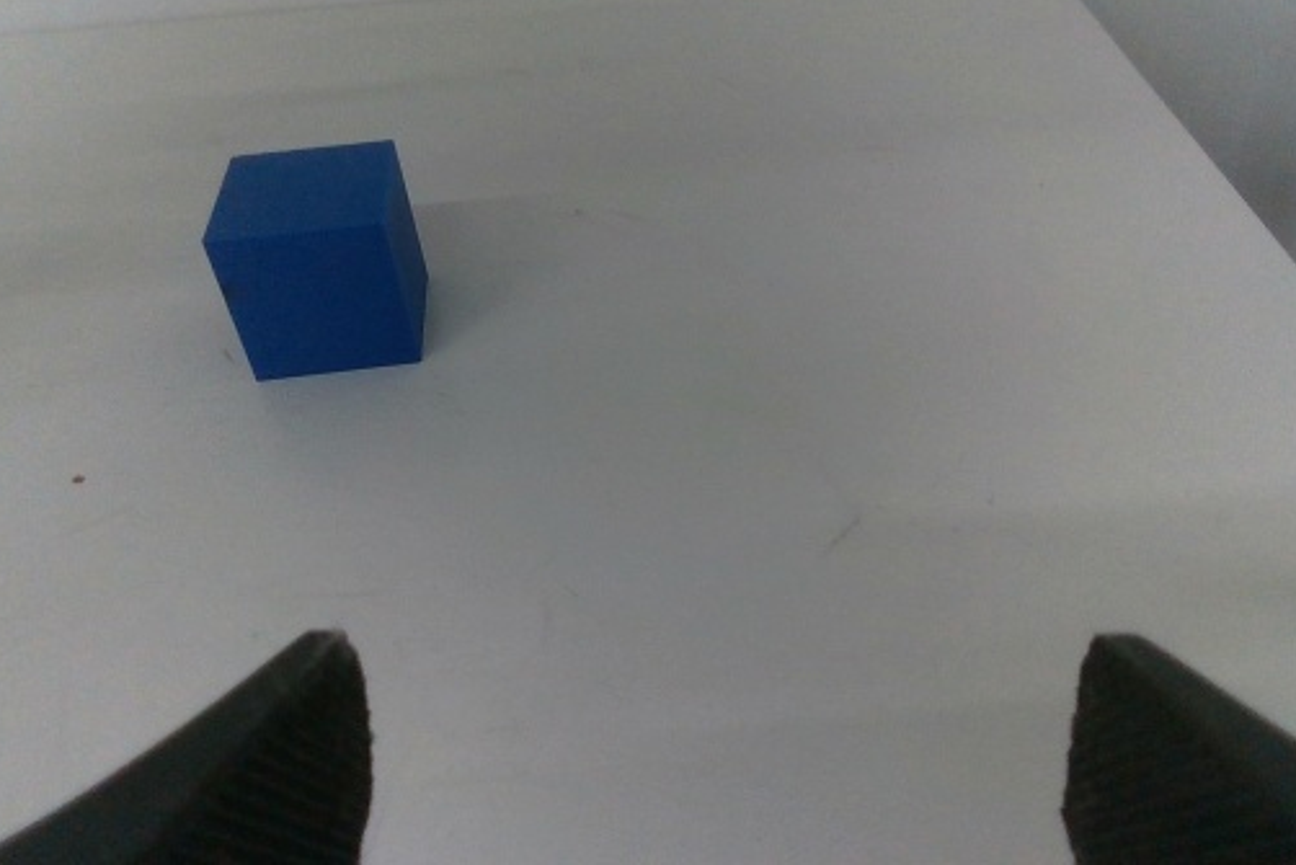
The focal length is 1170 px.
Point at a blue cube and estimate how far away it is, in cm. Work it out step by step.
Position in the image: (308, 241)
Edges: (303, 151), (328, 369)
Apparent span = sqrt((328 - 303)^2 + (369 - 151)^2) = 219 px
Actual span: about 6.9 cm
Depth = focal length * actual span / apparent span = 1170 * 6.9 / 219 = 36.9 cm
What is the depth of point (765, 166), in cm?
45.1
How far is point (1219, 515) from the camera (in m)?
0.30
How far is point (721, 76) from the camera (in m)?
0.51
